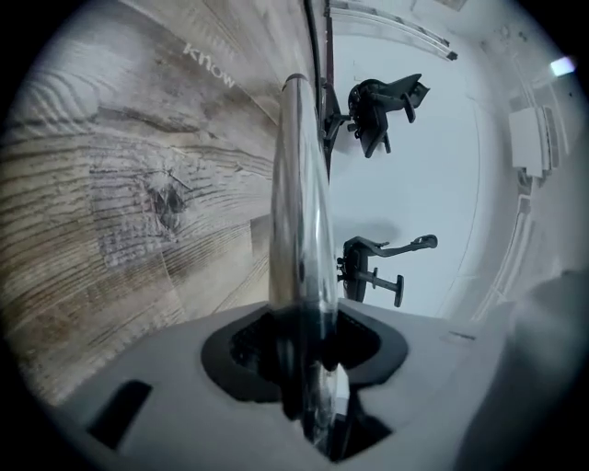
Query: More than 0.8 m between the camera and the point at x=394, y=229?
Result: yep
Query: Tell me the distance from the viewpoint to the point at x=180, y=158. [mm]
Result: 94 mm
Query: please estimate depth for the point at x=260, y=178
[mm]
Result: 242 mm
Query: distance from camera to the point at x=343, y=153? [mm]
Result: 1348 mm
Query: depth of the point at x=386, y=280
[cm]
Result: 157.5 cm
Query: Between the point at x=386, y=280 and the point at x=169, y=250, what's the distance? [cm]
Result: 202.2 cm
